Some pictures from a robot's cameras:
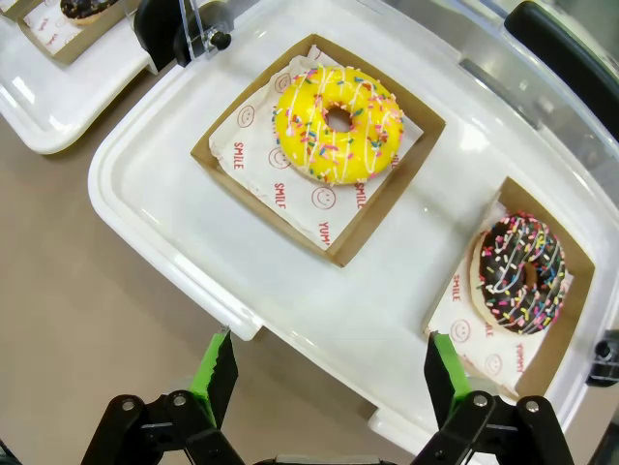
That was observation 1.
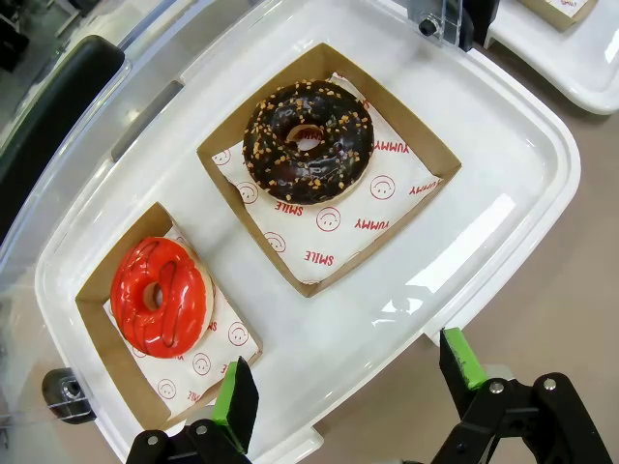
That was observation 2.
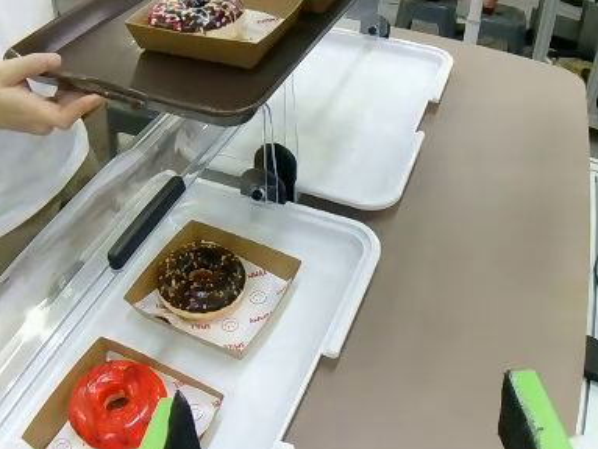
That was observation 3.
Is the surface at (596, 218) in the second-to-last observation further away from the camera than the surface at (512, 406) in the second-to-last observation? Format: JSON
{"value": true}
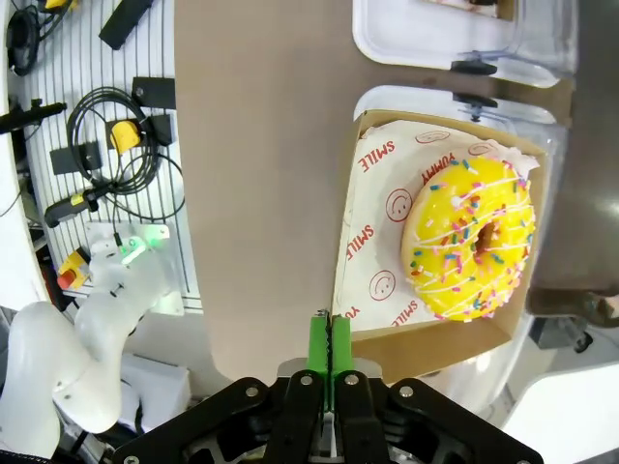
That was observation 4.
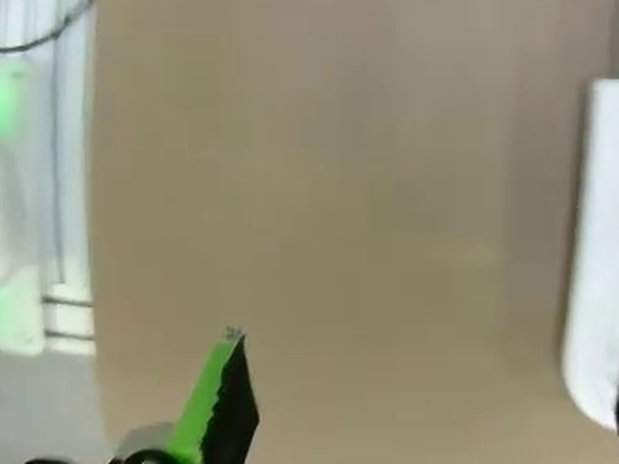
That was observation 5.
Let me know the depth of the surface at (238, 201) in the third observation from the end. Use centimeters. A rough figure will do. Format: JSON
{"value_cm": 68}
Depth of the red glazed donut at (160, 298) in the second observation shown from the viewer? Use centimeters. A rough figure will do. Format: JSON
{"value_cm": 25}
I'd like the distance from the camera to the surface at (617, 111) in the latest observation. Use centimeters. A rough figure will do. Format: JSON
{"value_cm": 28}
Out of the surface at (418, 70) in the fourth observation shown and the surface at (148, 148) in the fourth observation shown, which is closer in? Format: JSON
{"value": "surface at (418, 70) in the fourth observation shown"}
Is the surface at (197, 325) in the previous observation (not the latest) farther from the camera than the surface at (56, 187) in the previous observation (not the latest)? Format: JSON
{"value": true}
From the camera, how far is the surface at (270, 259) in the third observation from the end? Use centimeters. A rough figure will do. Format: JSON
{"value_cm": 61}
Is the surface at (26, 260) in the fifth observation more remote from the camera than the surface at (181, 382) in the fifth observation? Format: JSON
{"value": true}
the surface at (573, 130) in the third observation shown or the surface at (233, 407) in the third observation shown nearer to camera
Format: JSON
{"value": "surface at (233, 407) in the third observation shown"}
